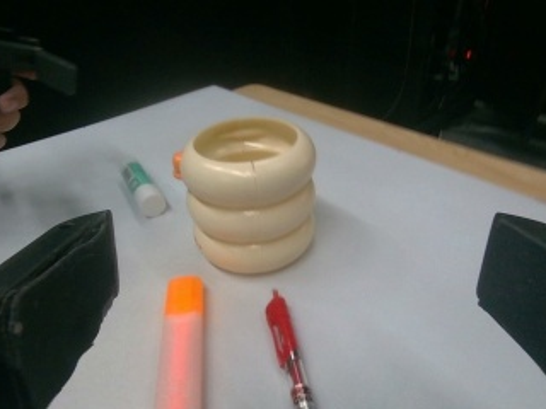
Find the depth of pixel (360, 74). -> about 155.4 cm
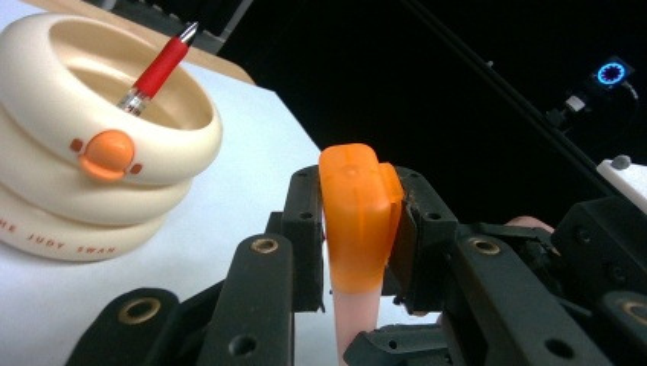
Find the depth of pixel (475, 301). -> about 6.0 cm
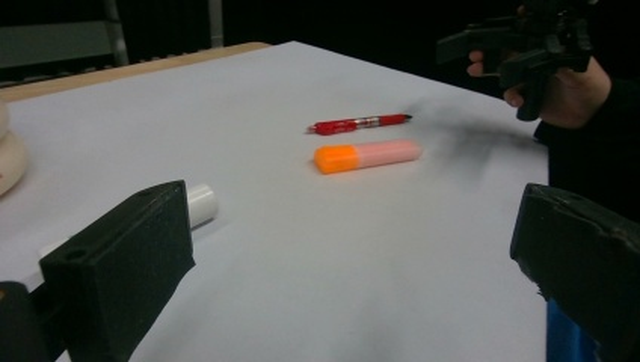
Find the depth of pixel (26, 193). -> about 23.2 cm
